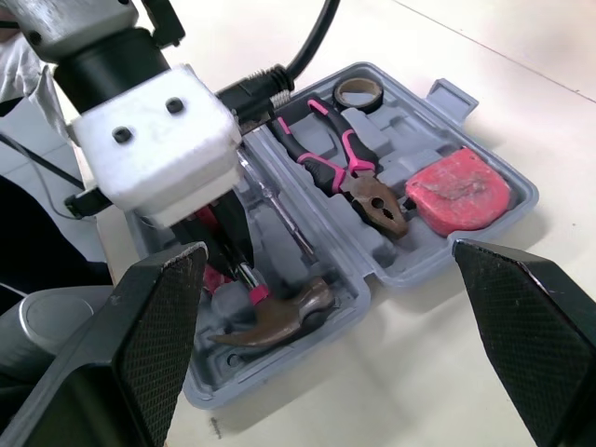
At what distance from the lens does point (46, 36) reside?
0.445 ft

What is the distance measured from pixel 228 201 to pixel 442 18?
1.071 ft

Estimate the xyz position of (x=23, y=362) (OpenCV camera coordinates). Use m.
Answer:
(-0.235, 0.117, 0.309)

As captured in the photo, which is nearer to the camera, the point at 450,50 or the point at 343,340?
the point at 343,340

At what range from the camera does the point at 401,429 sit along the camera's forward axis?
0.607 ft

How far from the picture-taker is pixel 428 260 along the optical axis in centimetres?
21.9

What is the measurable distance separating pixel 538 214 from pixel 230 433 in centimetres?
22.8

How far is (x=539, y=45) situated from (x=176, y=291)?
1.290ft

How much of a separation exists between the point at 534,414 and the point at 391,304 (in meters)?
0.149

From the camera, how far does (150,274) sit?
0.072m

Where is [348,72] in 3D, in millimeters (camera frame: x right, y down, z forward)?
(45, -139, 329)

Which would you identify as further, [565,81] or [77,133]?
[565,81]

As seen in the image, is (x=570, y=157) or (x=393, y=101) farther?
(x=393, y=101)

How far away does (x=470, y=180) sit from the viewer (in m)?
0.238

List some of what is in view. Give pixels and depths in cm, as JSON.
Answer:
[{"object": "small tape roll", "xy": [356, 91], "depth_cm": 32.7}, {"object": "open grey tool case", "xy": [414, 140], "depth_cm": 28.2}, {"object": "red tape measure", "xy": [456, 191], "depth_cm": 23.5}]

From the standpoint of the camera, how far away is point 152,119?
4.73 inches

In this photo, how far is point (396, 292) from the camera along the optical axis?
22.2cm

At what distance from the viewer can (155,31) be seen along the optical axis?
16.4 cm
